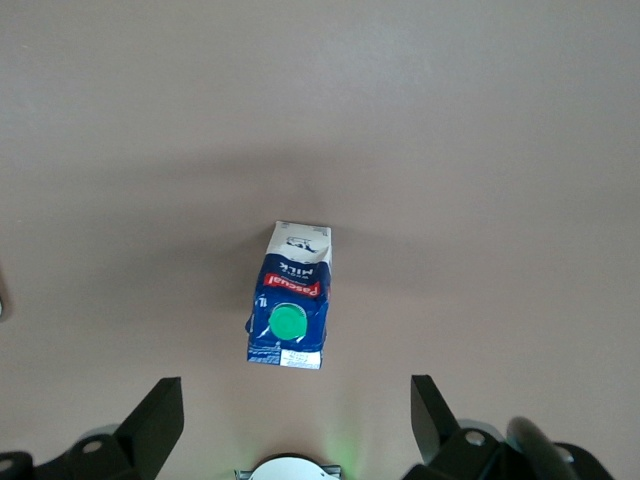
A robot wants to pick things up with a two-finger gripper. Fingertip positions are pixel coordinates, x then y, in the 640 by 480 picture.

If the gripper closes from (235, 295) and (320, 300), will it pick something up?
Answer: No

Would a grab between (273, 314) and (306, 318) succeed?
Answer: No

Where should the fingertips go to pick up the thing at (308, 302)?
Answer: [[243, 309], [335, 322]]

